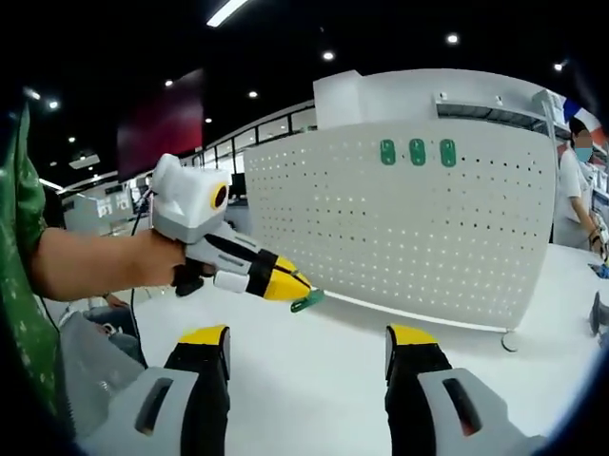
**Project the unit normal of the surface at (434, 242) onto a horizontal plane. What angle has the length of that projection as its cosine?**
About 0 degrees.

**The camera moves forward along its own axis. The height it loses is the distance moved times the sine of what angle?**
About 15 degrees.

